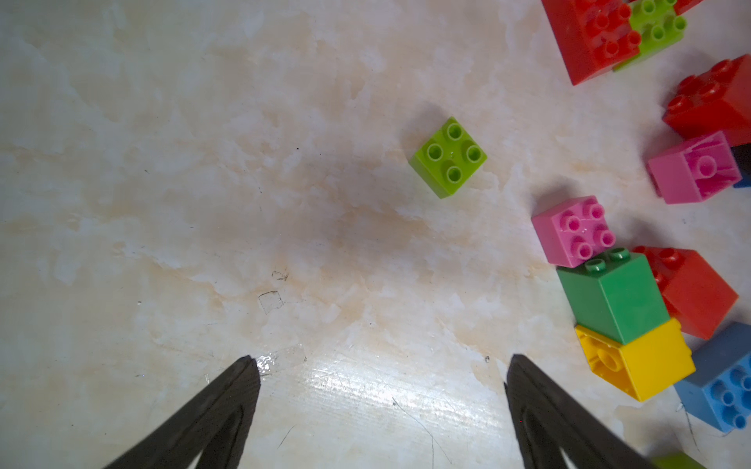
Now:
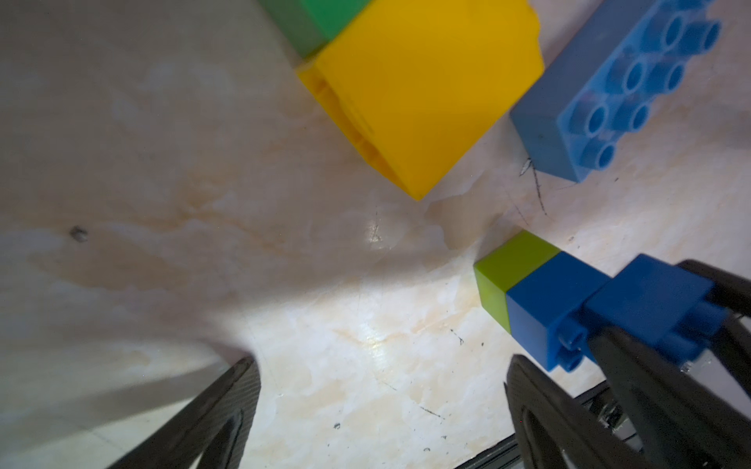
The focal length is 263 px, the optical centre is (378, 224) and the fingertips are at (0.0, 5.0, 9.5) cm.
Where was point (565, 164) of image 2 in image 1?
[710, 415]
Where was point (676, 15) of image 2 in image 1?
out of view
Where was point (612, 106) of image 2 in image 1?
[737, 393]
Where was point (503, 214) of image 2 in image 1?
[664, 435]
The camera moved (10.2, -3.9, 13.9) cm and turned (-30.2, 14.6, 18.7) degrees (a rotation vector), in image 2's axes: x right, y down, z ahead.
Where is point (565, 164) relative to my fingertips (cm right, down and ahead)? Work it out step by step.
Match in image 1: (710, 415)
Lens distortion: small
Without the rotation = (710, 415) rotated by (30.2, -14.6, -18.7) degrees = (566, 164)
Disparity in x = 566 - 565 = 1 px, too small to triangulate
Estimated depth ≈ 9.8 cm
Right of the camera = (x - centre x) · depth / focal length = (565 - 378) · 9.8 / 263 = 7.0 cm
Down from the camera = (y - centre y) · depth / focal length = (164 - 224) · 9.8 / 263 = -2.2 cm
From the fingertips = (right, down, depth) - fingertips = (7.0, -2.2, 9.8) - (0.0, 5.0, 9.5) = (7.0, -7.2, 0.3) cm
Between the fingers? no
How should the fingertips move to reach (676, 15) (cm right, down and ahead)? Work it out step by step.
Match in image 1: out of view, so can't triangulate
Estimated depth ≈ 8.0 cm
Right of the camera ≈ 9.1 cm
Down from the camera ≈ -6.0 cm
From the fingertips = (right, down, depth) - fingertips = (9.1, -6.0, 8.0) - (0.0, 5.0, 9.5) = (9.1, -11.0, -1.5) cm
Between the fingers? no
